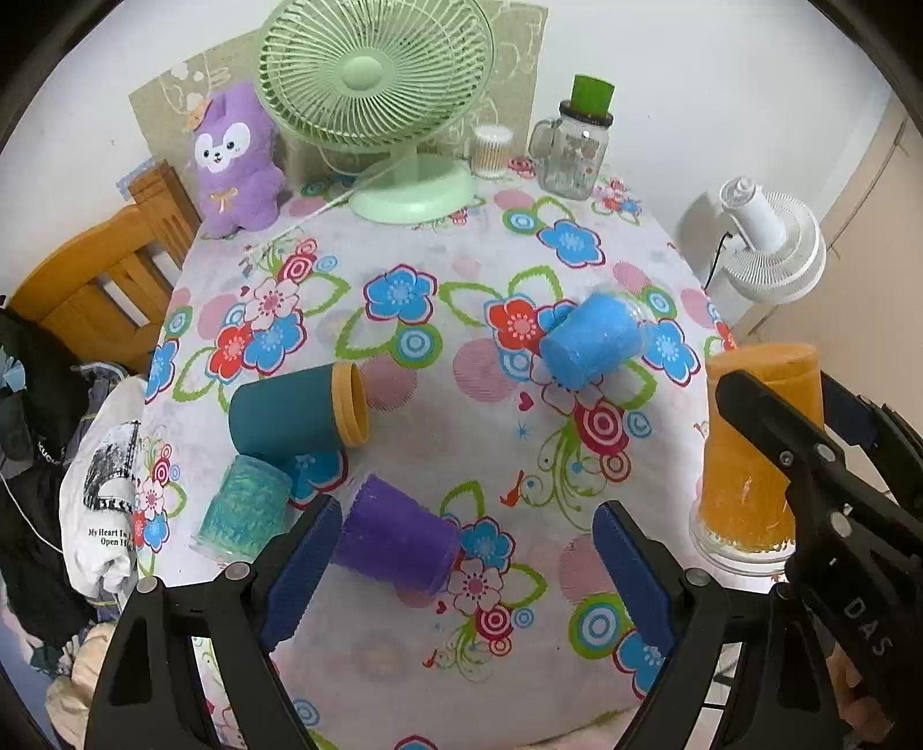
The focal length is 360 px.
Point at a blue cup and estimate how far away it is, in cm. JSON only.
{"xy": [595, 339], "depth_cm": 26.8}
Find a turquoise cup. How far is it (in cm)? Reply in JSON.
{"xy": [241, 509], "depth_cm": 20.0}
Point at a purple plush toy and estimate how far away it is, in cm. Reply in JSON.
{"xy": [232, 162], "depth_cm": 29.9}
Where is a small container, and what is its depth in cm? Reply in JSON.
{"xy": [490, 150], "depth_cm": 40.8}
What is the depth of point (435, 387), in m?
0.307
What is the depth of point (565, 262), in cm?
37.9
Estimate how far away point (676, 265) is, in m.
0.400
